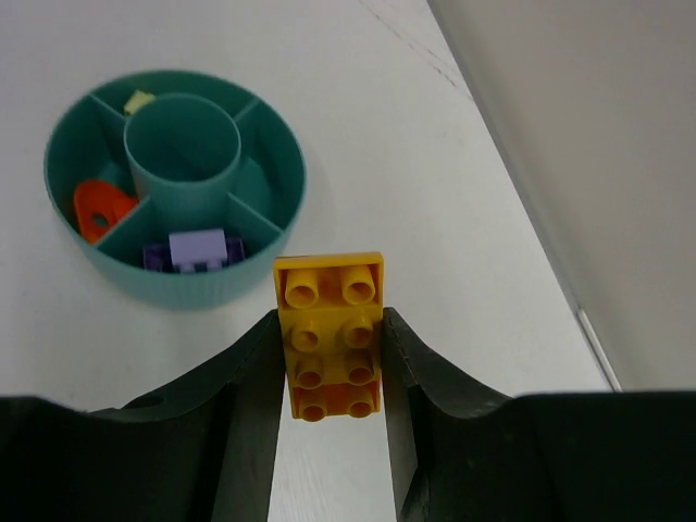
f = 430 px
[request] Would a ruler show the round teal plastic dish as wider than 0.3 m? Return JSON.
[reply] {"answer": false}
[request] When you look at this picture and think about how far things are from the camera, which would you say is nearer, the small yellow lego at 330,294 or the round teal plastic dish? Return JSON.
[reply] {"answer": "small yellow lego"}
